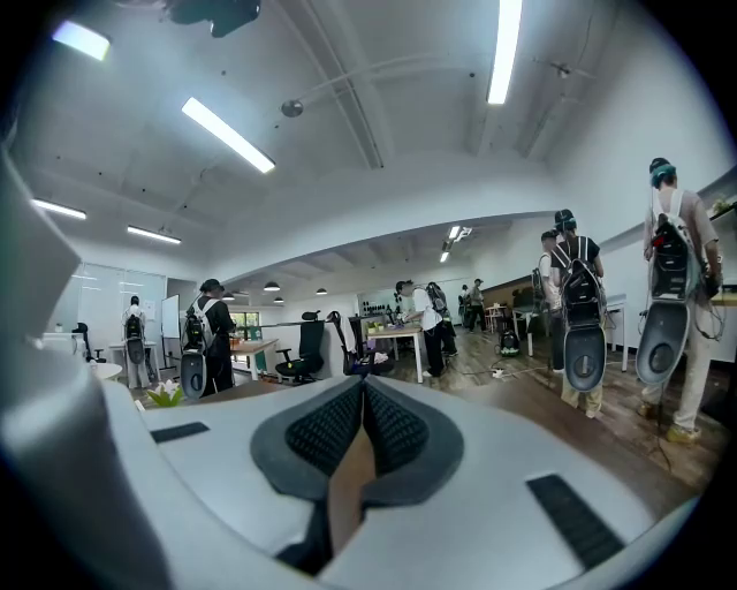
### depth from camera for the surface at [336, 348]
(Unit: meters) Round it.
2.4 m.

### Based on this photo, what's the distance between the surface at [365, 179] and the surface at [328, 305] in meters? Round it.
3.8 m.

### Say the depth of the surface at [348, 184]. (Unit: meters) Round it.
2.7 m.

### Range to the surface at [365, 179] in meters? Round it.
2.6 m.

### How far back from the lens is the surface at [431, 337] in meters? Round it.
2.4 m.

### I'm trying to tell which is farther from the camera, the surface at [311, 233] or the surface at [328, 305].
The surface at [328, 305].

